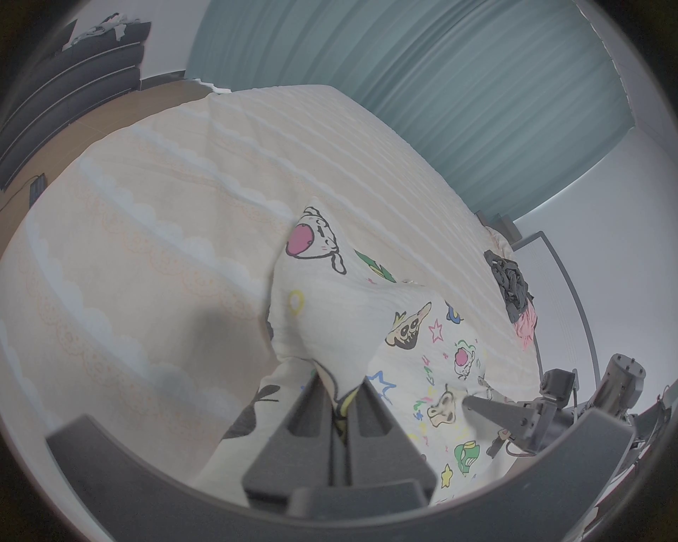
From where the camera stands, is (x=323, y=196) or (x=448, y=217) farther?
(x=448, y=217)

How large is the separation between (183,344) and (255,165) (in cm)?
17.8

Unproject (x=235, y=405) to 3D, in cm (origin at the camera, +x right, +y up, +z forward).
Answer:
(-5.6, -7.4, 7.8)

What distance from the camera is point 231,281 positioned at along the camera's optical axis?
0.110 meters

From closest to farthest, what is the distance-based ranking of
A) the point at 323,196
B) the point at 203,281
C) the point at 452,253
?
1. the point at 203,281
2. the point at 323,196
3. the point at 452,253

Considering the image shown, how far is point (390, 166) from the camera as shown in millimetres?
411

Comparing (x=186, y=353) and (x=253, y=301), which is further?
(x=253, y=301)

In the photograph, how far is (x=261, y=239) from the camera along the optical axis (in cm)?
13.7

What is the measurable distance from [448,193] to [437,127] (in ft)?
2.183

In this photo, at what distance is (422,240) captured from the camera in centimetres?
30.2

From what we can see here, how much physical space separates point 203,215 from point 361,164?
294 millimetres

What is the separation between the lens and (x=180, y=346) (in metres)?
0.077

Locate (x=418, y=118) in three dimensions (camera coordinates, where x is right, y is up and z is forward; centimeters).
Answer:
(56.0, 106.2, 97.8)

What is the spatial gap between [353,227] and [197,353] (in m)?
0.185

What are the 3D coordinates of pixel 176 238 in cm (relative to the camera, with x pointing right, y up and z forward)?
(-11.0, 2.2, 9.9)

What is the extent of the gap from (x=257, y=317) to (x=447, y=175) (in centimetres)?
170.6

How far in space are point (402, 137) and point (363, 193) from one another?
4.236 feet

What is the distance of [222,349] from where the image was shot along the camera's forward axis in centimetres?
8.9

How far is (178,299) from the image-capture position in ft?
0.284

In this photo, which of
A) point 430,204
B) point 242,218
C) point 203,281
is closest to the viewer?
point 203,281

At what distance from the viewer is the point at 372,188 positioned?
288 mm

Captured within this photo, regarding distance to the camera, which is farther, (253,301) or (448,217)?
(448,217)

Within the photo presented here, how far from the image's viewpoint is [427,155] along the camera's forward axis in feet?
3.851
